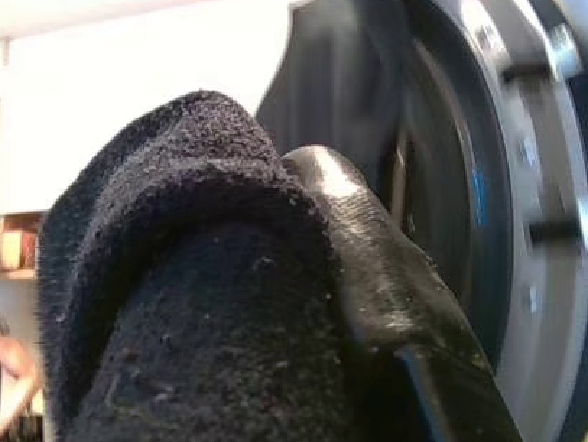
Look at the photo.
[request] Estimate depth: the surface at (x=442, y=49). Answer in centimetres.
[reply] approx. 36.9 centimetres
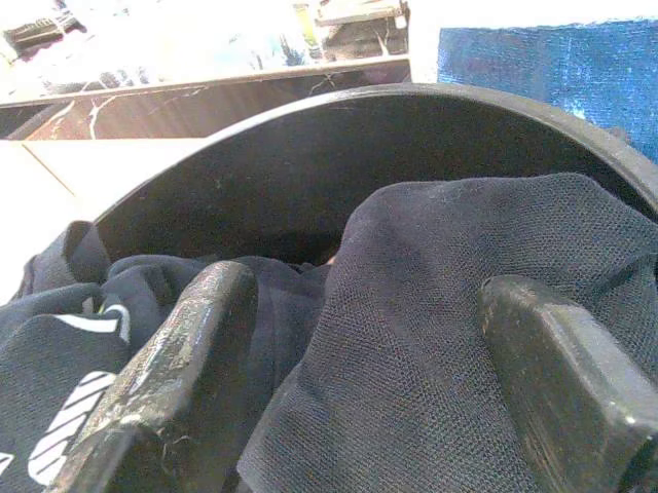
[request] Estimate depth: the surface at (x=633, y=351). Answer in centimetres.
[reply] approx. 9.6 centimetres
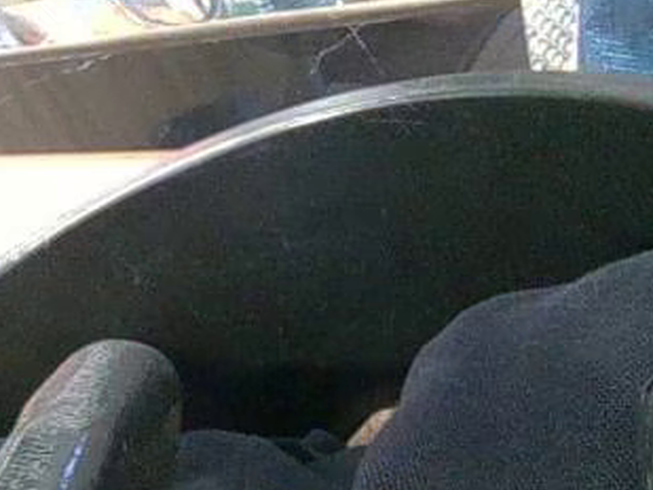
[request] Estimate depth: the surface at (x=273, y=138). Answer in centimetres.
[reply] approx. 26.3 centimetres
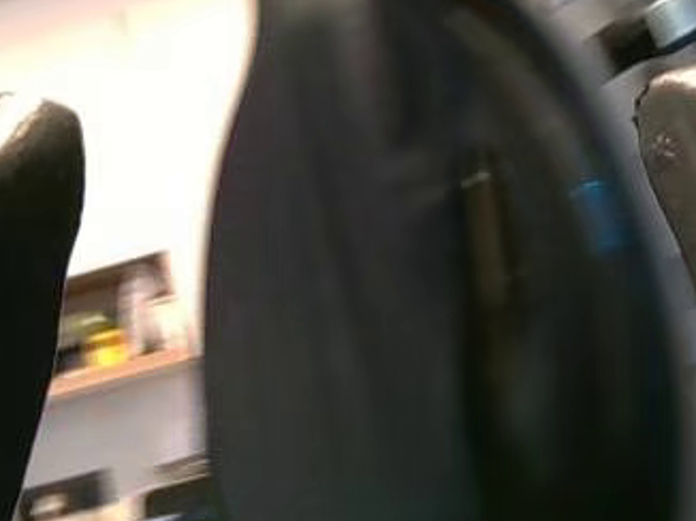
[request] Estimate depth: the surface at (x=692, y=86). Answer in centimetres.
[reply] approx. 9.0 centimetres
